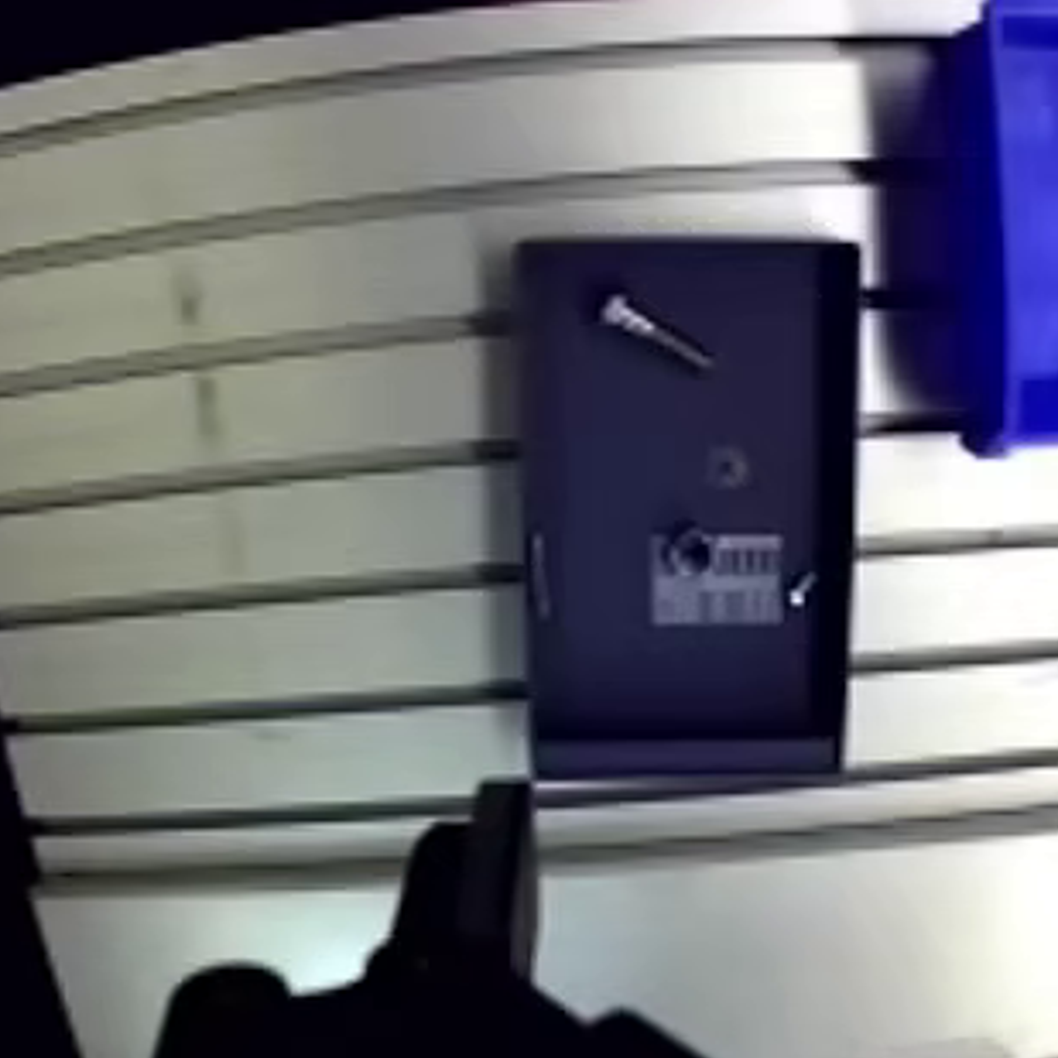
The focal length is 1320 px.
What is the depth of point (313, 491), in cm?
51.3
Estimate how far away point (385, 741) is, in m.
0.55
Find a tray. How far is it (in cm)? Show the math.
Pixel: (765, 409)
Endpoints: (679, 237), (679, 775)
Apparent span = 775 − 237 = 538 px
True span ≈ 20.9 cm
Depth = focal length × true span / apparent span = 1320 × 20.9 / 538 = 51.3 cm
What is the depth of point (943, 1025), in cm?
58.8
